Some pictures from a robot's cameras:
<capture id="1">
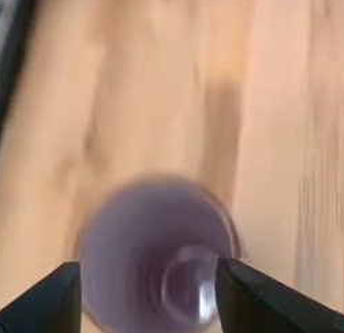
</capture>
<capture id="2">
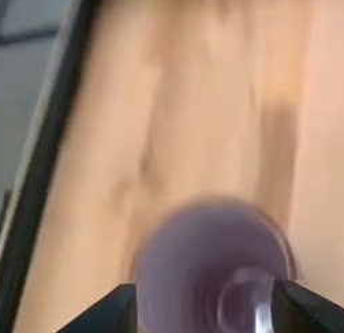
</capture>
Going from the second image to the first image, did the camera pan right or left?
right
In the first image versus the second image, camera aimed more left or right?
right
